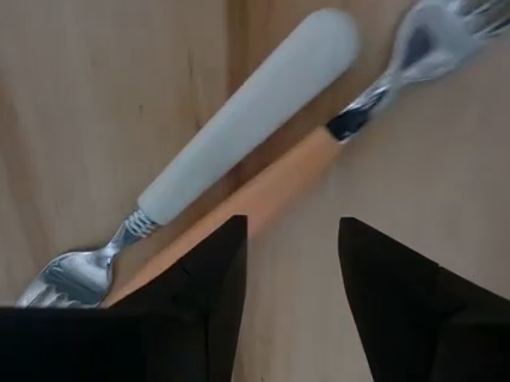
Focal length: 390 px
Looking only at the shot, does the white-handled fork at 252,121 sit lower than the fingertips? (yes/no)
No.

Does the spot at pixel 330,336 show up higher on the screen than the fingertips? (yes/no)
No.

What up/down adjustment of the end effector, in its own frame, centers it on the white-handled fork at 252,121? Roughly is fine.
For the arm to point straight at the white-handled fork at 252,121, its up/down shift in gripper coordinates is 3 cm up.

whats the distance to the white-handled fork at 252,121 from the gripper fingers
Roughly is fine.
The gap between the jaw tips and the white-handled fork at 252,121 is about 4 cm.

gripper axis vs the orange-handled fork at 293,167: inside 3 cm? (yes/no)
yes

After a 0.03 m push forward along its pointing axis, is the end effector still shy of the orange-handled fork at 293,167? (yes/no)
no

